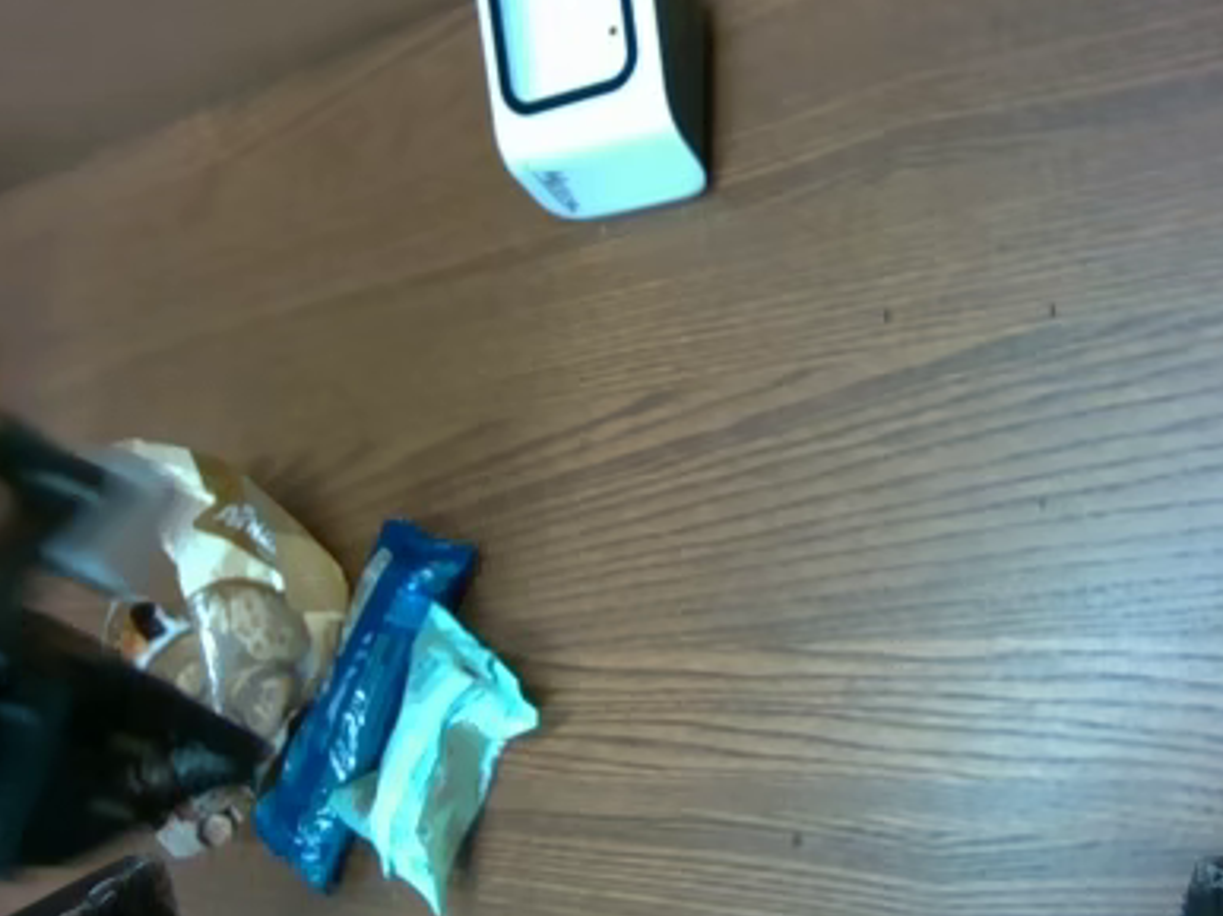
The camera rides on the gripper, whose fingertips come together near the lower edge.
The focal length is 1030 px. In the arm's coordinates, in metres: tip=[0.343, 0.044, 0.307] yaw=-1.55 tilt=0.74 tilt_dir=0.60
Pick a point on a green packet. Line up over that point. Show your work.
Green packet: at (410, 806)
Where the gripper would land: (1068, 766)
Offset right in the image ≈ -0.271 m
Offset up in the image ≈ -0.022 m
Image right, in the arm's axes = (cos(yaw), sin(yaw)) = (cos(-1.55), sin(-1.55)) = (0.021, -1.000)
Image up, in the arm's axes = (-sin(yaw), cos(yaw)) = (1.000, 0.021)
Move = offset right · image right + offset up · image up = -0.271 · (0.021, -1.000) + (-0.022) · (1.000, 0.021) = (-0.028, 0.271) m
Goal = tip + move = (0.343, 0.044) + (-0.028, 0.271) = (0.315, 0.315) m
Length of the move = √((-0.028)² + 0.271²) = 0.272 m
Already lined up (within 0.02 m)? 0.272 ≥ 0.02, so no
